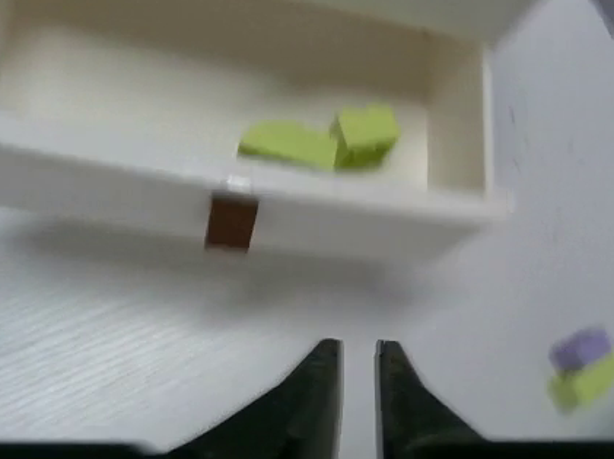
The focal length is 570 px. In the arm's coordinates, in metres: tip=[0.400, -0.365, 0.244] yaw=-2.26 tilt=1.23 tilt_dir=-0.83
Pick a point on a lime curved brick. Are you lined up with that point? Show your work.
Lime curved brick: at (283, 140)
Where the gripper would land if it went straight down: (239, 422)
Error right in the image ≈ -0.002 m
Error up in the image ≈ 0.133 m
Image right, in the arm's axes = (cos(yaw), sin(yaw)) = (cos(-2.26), sin(-2.26)) = (-0.636, -0.772)
Image up, in the arm's axes = (-sin(yaw), cos(yaw)) = (0.772, -0.636)
Move = error right * image right + error up * image up = -0.002 * (-0.636, -0.772) + 0.133 * (0.772, -0.636) = (0.104, -0.083) m
New position = tip + move = (0.400, -0.365) + (0.104, -0.083) = (0.504, -0.448) m
Distance to move = sqrt(0.104^2 + (-0.083)^2) = 0.133 m
Lined up (within 0.02 m)? 0.133 >= 0.02, so no
